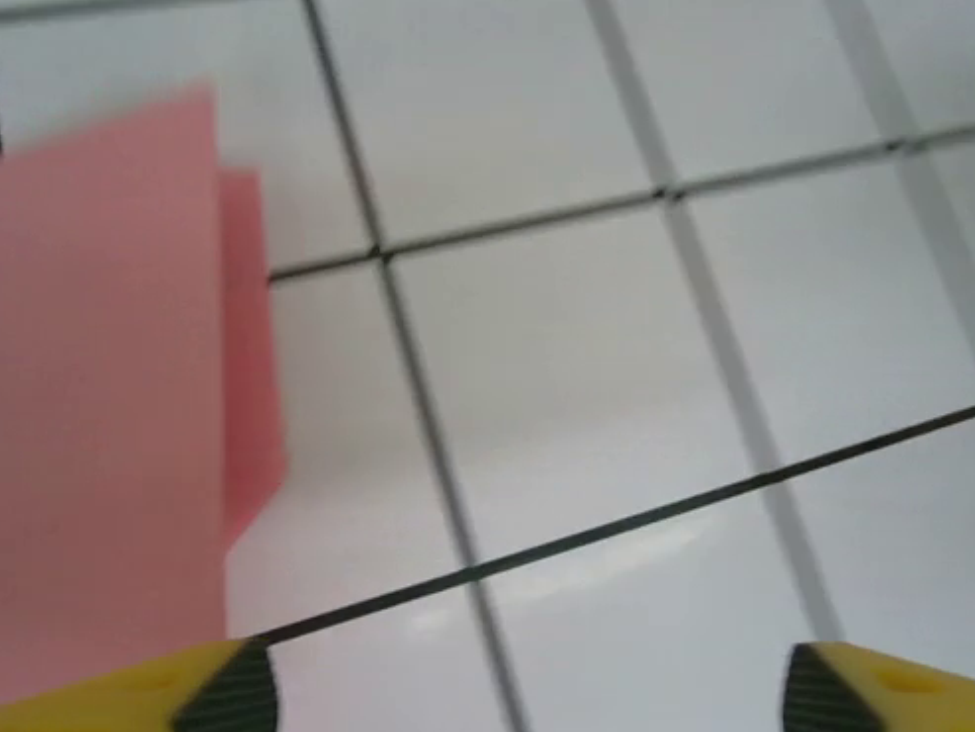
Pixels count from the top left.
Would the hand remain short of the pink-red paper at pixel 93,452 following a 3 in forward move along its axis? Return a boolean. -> True
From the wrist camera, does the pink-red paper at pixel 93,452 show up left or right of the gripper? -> Confirmed: left.
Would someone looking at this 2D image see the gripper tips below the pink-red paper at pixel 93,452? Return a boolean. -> True.
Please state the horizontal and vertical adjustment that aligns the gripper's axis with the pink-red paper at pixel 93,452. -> It's 4.5 in left and 1.3 in down.
